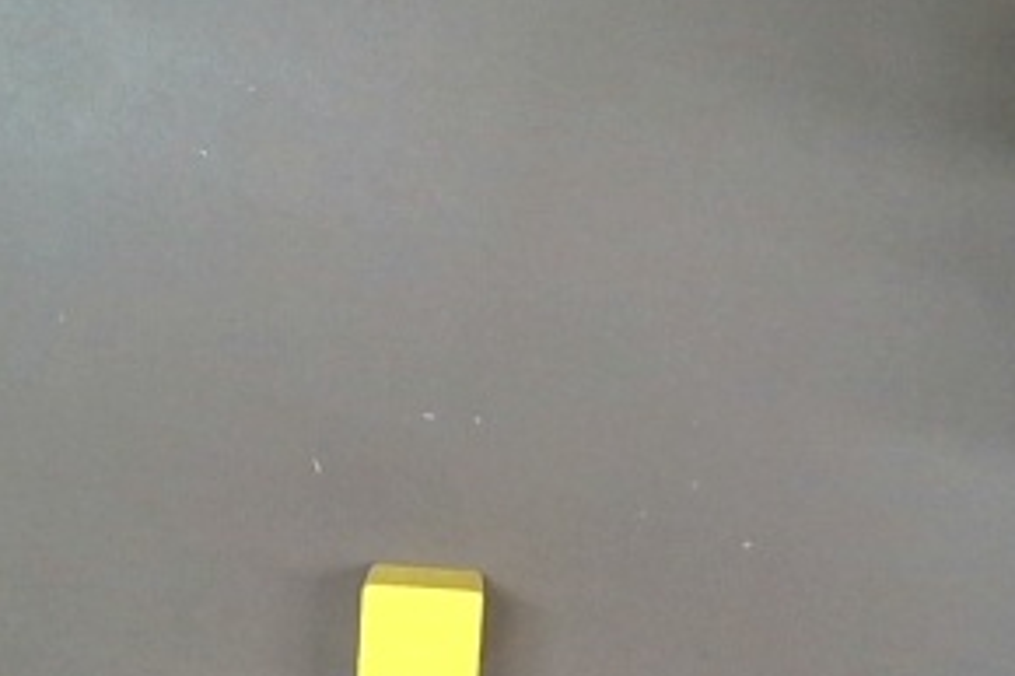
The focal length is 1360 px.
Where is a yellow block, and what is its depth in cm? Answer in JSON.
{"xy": [421, 635], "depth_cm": 56.1}
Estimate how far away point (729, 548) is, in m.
0.601
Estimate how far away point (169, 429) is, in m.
0.601
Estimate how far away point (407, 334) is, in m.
0.593
